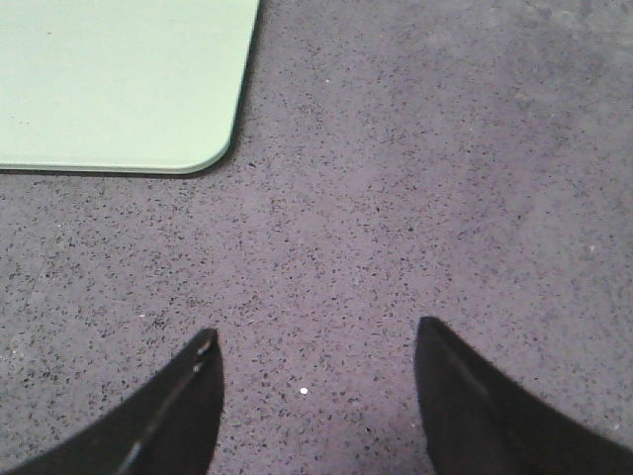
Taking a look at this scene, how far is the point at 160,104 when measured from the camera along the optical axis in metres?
0.398

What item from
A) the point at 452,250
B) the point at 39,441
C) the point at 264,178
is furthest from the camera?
the point at 264,178

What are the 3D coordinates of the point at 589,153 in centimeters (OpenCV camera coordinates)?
(20.3, -5.3, 36.1)

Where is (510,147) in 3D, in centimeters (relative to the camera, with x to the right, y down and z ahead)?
(14.7, -5.8, 36.6)

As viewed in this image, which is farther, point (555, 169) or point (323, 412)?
point (555, 169)

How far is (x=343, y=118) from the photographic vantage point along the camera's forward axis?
1.277 ft

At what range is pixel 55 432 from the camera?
0.251 metres

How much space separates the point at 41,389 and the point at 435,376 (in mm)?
245

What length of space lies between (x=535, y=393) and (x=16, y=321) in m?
0.294

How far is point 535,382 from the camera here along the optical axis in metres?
0.262

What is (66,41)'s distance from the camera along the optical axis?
0.449m

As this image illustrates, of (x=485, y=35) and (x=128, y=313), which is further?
(x=485, y=35)

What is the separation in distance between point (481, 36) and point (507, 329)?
0.293 m

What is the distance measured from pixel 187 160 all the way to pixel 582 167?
28.3cm

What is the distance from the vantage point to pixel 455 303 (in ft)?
0.952

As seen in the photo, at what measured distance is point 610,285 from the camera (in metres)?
0.296

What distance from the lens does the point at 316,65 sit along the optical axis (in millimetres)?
430

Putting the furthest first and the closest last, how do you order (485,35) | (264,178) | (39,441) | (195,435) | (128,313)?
(485,35) > (264,178) > (128,313) > (39,441) > (195,435)

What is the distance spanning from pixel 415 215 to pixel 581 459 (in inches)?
10.77

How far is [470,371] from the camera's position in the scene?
8.7 centimetres

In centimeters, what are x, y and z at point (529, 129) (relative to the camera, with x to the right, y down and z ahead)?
(16.6, -7.5, 37.8)

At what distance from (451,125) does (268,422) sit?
257mm

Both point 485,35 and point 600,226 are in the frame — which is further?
point 485,35
